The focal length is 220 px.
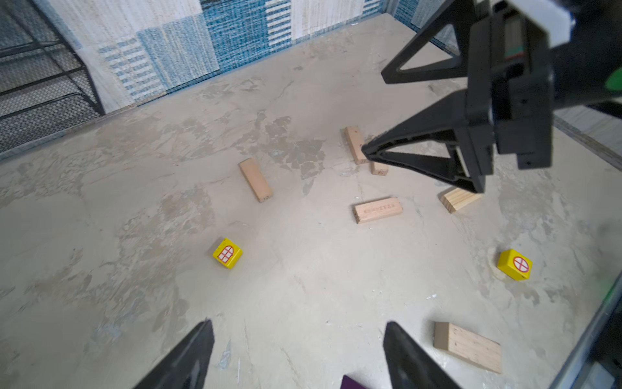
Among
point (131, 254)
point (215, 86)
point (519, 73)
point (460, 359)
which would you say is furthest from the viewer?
point (215, 86)

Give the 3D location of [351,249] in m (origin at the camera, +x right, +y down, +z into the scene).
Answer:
(0.080, 0.088, 0.333)

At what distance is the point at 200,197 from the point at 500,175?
21.19 inches

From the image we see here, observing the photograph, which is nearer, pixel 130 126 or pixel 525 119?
pixel 525 119

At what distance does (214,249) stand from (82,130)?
0.360 m

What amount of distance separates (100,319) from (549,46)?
0.466 m

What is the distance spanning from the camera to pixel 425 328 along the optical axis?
0.946 ft

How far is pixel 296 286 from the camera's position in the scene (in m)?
0.307

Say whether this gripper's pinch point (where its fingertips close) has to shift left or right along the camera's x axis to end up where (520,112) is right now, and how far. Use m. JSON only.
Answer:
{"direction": "right", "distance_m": 0.105}

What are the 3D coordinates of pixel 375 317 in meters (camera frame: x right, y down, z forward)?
(0.103, 0.163, 0.292)

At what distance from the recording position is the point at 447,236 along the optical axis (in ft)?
1.138

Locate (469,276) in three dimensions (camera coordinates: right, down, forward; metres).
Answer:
(0.252, 0.122, 0.320)

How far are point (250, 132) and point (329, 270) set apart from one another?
27.9 cm

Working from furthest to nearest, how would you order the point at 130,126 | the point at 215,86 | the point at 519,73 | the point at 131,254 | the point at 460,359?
the point at 215,86
the point at 130,126
the point at 131,254
the point at 460,359
the point at 519,73

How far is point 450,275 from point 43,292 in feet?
1.862

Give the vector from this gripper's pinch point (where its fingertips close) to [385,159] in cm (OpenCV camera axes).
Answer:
(6.9, -7.1, 7.7)

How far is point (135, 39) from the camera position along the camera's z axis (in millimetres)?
403

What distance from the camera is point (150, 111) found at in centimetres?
44.6

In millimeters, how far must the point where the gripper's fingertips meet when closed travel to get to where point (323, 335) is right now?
229

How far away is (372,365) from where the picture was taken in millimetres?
269

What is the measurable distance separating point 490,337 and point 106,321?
49.9 cm

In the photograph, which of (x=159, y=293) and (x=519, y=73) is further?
(x=159, y=293)

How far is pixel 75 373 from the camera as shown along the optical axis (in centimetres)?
25.6

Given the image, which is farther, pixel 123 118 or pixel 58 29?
pixel 123 118

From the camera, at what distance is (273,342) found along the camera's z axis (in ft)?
0.906

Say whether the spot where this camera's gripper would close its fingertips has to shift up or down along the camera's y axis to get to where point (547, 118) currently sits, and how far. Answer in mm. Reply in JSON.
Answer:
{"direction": "up", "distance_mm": 80}

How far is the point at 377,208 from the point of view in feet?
1.147
